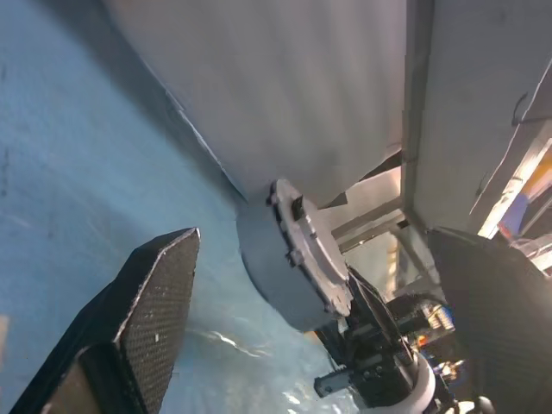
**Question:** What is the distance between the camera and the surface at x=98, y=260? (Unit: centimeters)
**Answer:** Close to 19.6 cm.

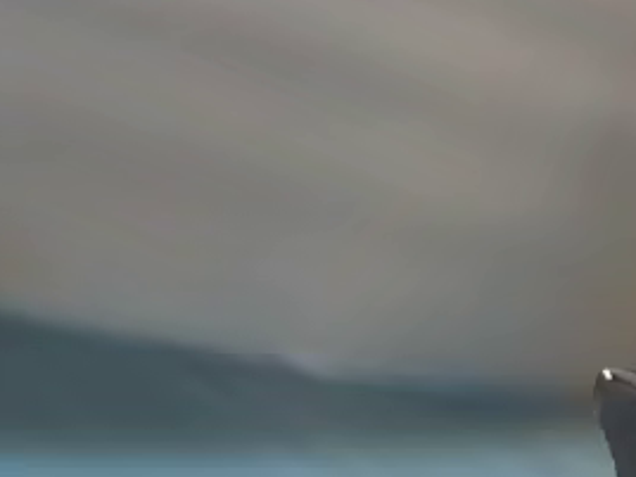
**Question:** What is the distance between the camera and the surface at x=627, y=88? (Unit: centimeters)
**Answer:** Close to 79.7 cm.

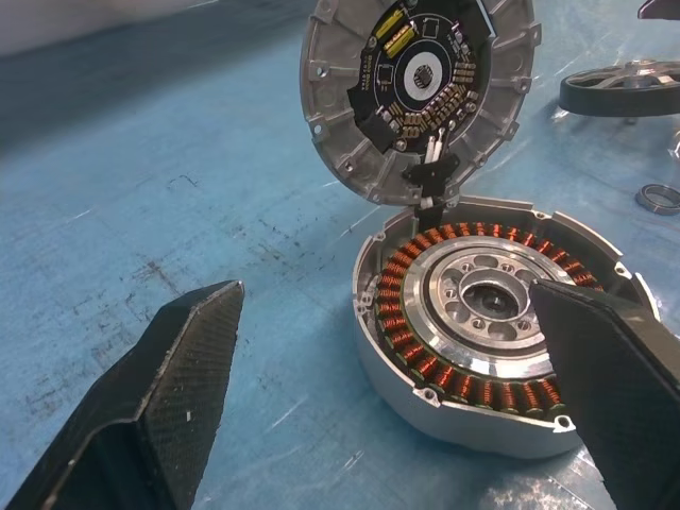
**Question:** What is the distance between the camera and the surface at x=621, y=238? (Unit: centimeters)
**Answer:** Close to 19.5 cm.

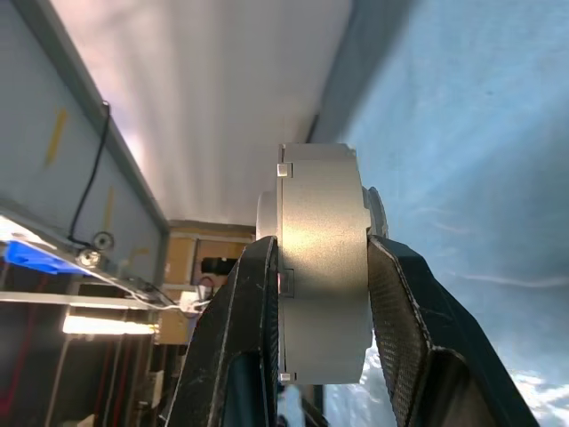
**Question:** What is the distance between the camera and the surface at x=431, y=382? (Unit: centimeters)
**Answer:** Close to 6.2 cm.

